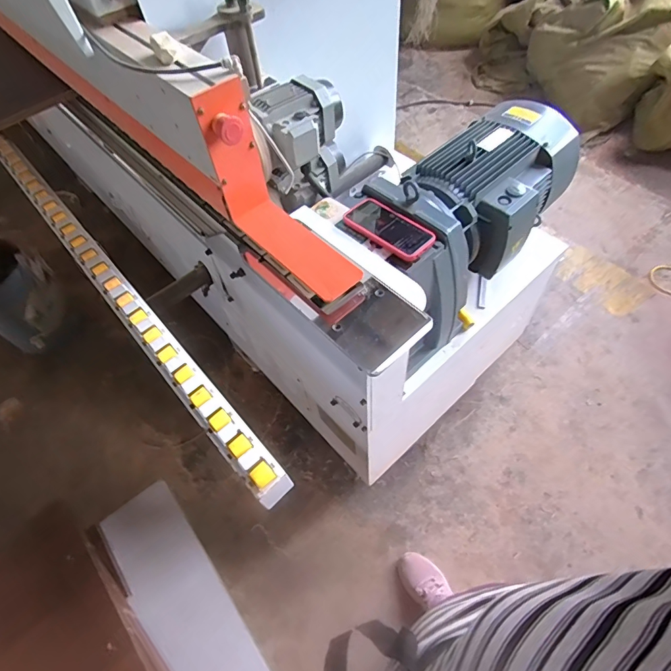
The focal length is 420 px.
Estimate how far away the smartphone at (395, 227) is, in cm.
78.0
